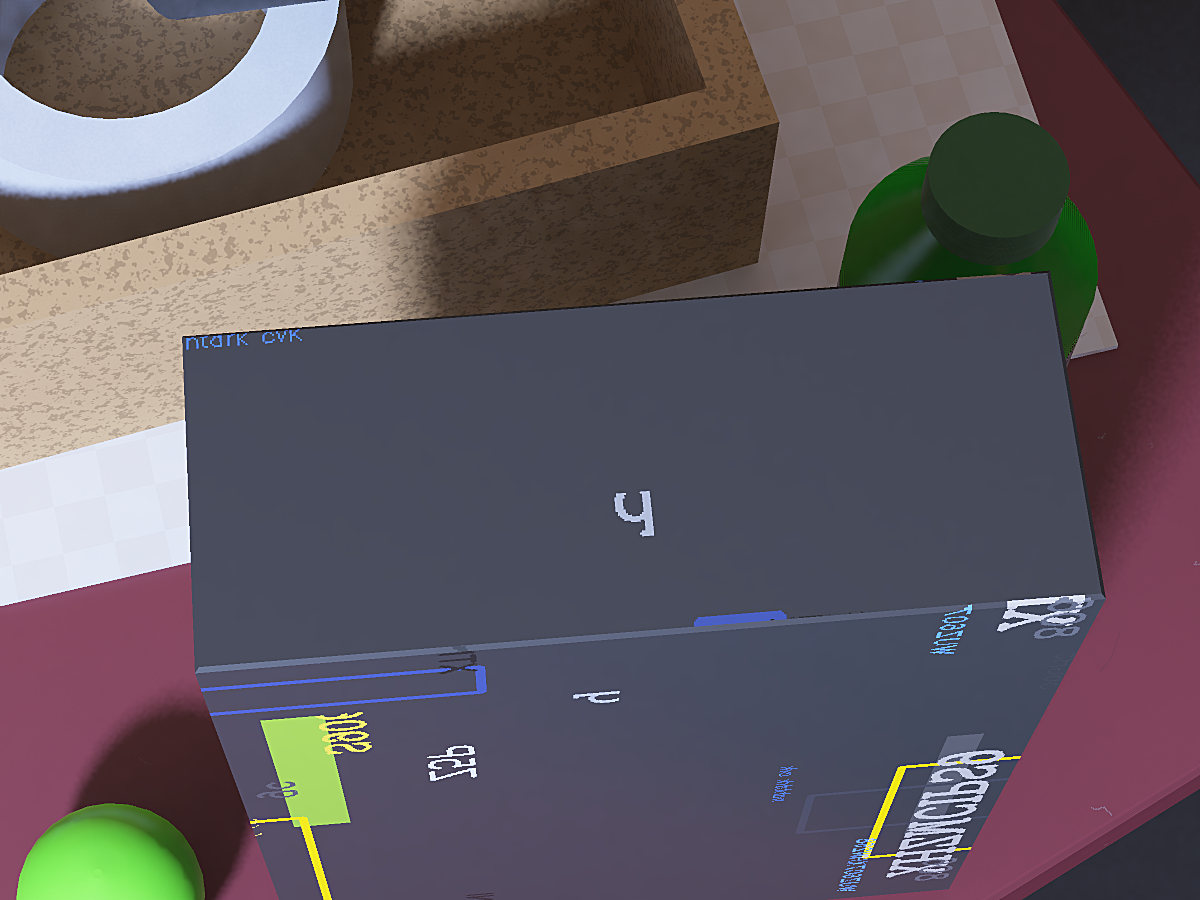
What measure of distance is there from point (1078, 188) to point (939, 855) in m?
0.201

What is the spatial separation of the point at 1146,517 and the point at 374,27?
24.3 cm

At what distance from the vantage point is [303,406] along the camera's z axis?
49.6cm

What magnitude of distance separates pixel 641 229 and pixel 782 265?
5.5 cm

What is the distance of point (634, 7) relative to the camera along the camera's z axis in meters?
0.735

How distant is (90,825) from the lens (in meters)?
0.641

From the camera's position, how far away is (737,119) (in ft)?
2.198

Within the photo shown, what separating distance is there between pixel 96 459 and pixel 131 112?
0.099 meters

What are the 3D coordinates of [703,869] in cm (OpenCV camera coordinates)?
(2.3, 9.5, 63.6)

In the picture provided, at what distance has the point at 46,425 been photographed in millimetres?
698

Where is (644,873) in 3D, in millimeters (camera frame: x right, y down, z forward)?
(10, 95, 635)

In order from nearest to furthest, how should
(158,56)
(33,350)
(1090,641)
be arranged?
1. (33,350)
2. (1090,641)
3. (158,56)

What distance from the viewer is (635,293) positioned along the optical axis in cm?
73.3

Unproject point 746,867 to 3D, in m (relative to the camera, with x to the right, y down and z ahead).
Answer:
(0.033, 0.094, 0.638)

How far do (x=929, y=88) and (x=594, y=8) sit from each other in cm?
9.3

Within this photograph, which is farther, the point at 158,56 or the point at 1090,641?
the point at 158,56

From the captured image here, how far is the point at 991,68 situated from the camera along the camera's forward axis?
763mm

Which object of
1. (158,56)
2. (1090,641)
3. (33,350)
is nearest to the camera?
(33,350)

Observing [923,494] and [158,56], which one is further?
[158,56]

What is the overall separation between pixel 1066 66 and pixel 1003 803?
0.208m

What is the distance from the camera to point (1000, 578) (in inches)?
19.13

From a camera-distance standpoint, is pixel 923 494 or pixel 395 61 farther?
pixel 395 61

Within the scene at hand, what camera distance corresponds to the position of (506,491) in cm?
49.0
